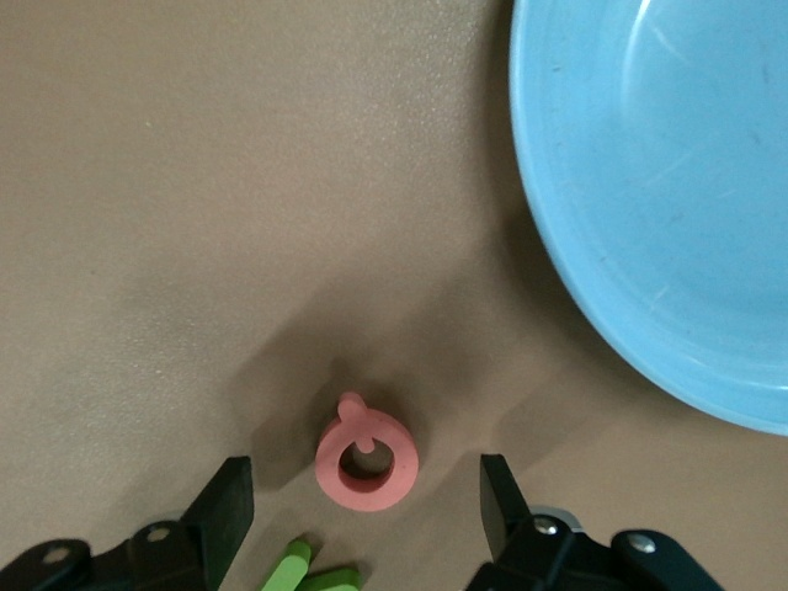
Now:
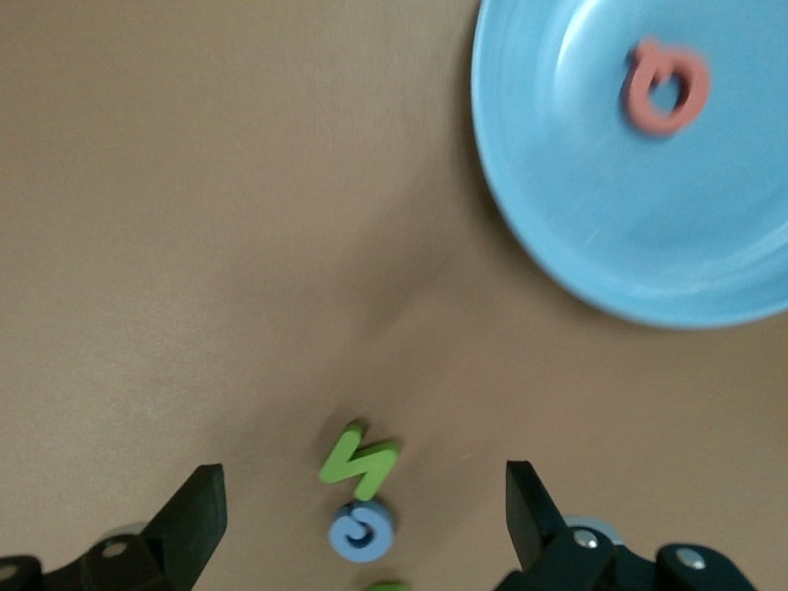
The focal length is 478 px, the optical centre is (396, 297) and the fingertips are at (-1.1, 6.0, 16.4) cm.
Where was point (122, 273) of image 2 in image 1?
out of view
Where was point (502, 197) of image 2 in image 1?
[544, 215]
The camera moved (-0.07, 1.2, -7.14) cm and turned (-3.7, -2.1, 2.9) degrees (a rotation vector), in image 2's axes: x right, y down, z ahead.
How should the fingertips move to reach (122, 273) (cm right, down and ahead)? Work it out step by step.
Same point in image 1: out of view, so can't triangulate
Depth by eye ≈ 21.8 cm
Right of the camera = (x - centre x) · depth / focal length = (122 - 396) · 21.8 / 478 = -12.5 cm
Down from the camera = (y - centre y) · depth / focal length = (273 - 297) · 21.8 / 478 = -1.1 cm
Offset = (right, down, depth) - fingertips = (-12.5, -1.1, 21.8) - (-1.1, 6.0, 16.4) = (-11.4, -7.1, 5.4) cm
Is that point where the fingertips would close? no
